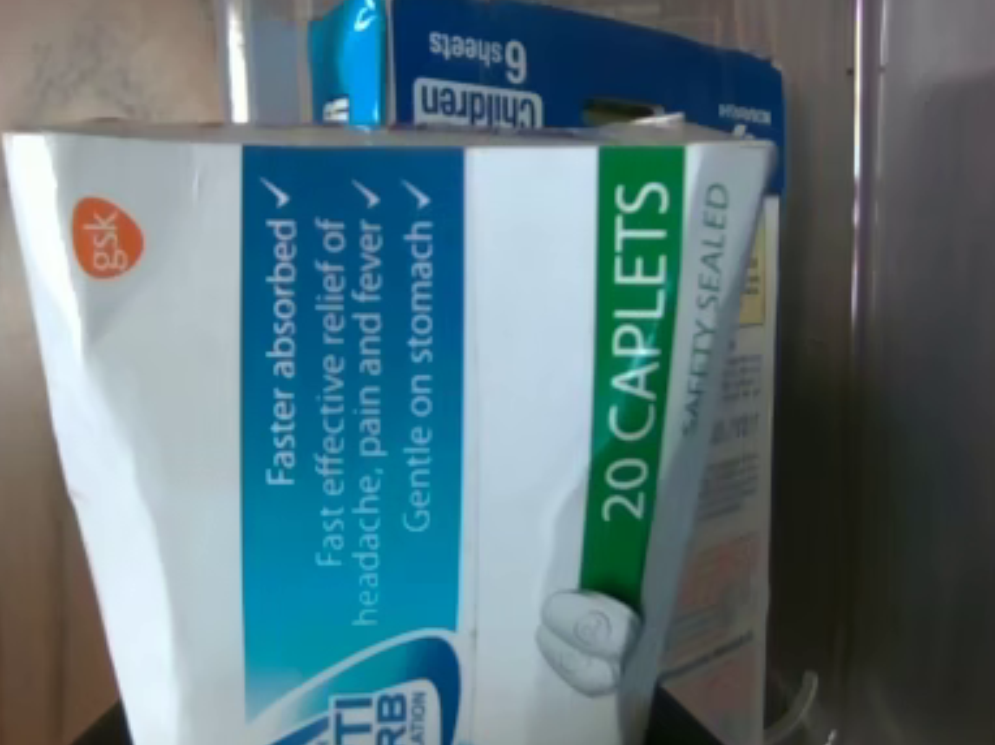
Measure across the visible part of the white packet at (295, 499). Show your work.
Physical size ~ 4.7 cm
Edges: (75, 498), (695, 501)
Apparent size = sqrt((695 - 75)**2 + (501 - 498)**2) = 620 px
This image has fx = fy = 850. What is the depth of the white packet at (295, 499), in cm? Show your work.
Depth = focal length * physical size / apparent size = 850 * 4.7 / 620 = 6.4 cm
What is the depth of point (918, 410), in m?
0.21
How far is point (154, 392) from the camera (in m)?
0.06
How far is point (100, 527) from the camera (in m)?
0.06
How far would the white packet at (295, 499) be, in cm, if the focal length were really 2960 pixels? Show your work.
Depth = focal length * physical size / apparent size = 2960 * 4.7 / 620 = 22.4 cm
